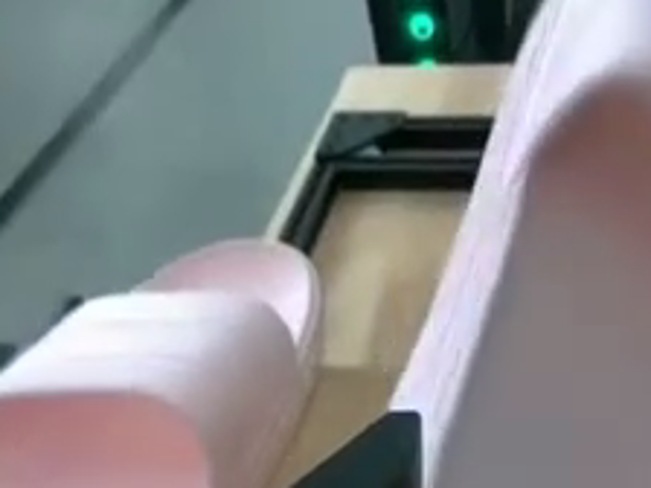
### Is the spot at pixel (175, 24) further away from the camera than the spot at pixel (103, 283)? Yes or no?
Yes.

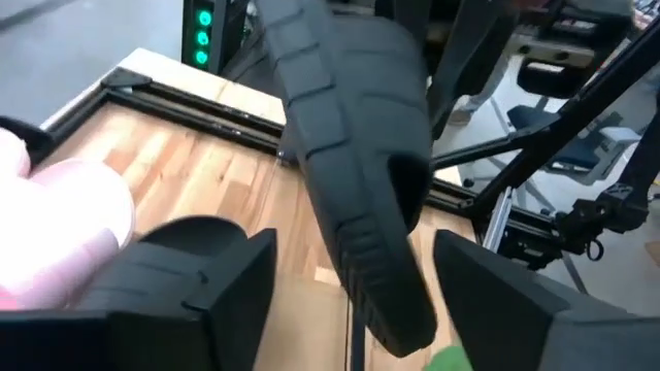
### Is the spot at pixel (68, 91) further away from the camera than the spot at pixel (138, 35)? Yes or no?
No.

